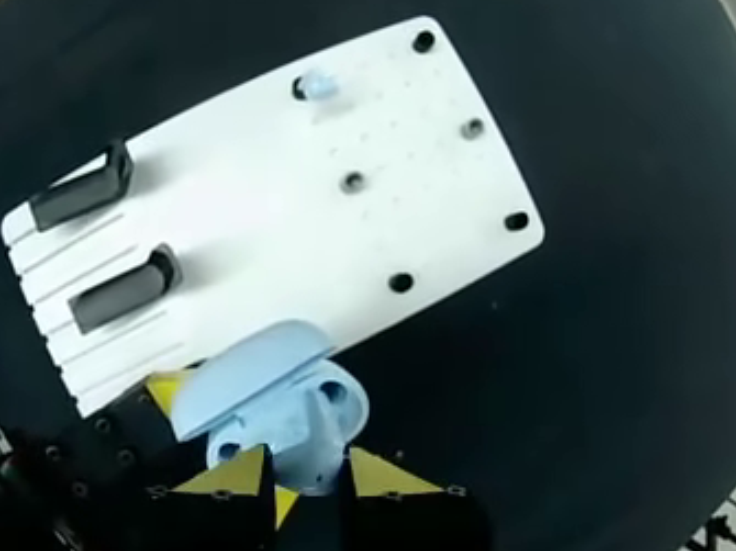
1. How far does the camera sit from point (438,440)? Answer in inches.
The depth is 10.7 in.
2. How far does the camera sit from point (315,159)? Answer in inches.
The depth is 9.7 in.
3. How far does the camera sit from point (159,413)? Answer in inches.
The depth is 4.6 in.
